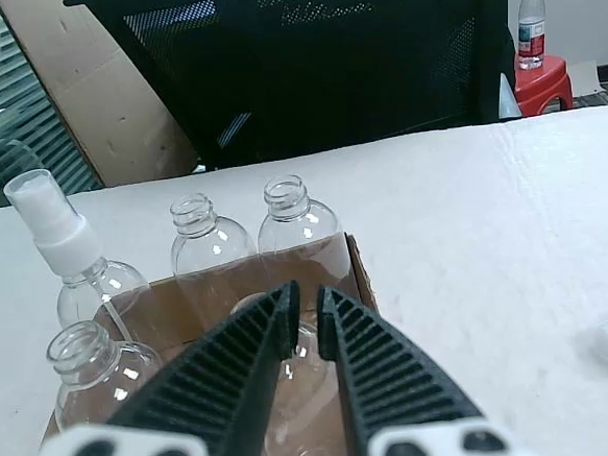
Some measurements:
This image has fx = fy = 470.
- Depth of the spot at pixel (x=70, y=187) from the viewer?
- About 1.370 metres from the camera.
- Compute the depth of the spot at pixel (x=369, y=236) in camera coordinates.
- The depth is 0.373 metres.
- What's the depth to the spot at pixel (x=605, y=356)?
- Roughly 0.240 metres.
- What's the camera's distance to the spot at pixel (x=500, y=51)?
- 0.597 metres, roughly.
- Compare the depth of the spot at pixel (x=365, y=222) and the spot at pixel (x=528, y=343); which is closer to the camera?
- The spot at pixel (x=528, y=343) is nearer.
- How far back from the lens is the spot at pixel (x=362, y=433)?
- Maybe 0.082 metres.
